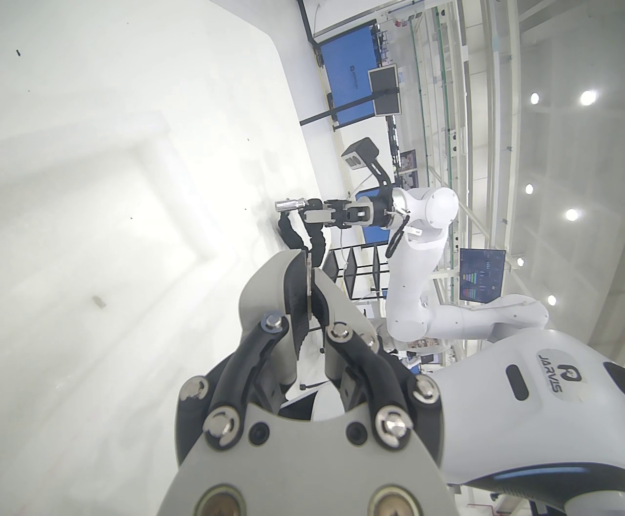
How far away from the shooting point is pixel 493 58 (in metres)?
3.962

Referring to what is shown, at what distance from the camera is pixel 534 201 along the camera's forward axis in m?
4.256

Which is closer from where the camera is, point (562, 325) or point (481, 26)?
point (562, 325)

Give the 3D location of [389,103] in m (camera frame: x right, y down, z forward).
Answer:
(0.754, -1.536, 2.109)

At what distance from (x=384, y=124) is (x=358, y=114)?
1.490 feet

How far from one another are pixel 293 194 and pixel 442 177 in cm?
711.6

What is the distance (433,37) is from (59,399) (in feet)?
26.282

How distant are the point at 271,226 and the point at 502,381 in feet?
1.701

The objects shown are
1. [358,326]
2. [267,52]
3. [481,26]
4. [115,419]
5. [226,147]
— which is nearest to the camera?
[358,326]

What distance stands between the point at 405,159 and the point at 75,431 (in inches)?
293.56

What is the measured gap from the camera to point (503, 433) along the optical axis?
353 mm

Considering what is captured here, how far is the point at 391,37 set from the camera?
5284 mm

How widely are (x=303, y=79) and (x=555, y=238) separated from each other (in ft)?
16.564

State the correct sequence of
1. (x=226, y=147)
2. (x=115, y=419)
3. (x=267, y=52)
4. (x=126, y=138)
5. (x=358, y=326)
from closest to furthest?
1. (x=358, y=326)
2. (x=115, y=419)
3. (x=126, y=138)
4. (x=226, y=147)
5. (x=267, y=52)

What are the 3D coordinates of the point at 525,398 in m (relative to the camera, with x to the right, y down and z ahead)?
(0.361, 0.217, 0.359)

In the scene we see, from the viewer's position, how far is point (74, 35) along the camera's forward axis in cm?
16.7

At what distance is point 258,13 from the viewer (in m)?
2.065

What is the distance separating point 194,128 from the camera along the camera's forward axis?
0.294 meters

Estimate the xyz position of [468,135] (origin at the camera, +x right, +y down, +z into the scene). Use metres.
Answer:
(3.807, -3.182, 5.340)

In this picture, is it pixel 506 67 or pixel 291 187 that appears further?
pixel 506 67

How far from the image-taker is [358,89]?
357.4cm

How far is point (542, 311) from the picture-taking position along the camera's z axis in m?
0.496

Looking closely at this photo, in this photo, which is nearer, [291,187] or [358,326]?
[358,326]
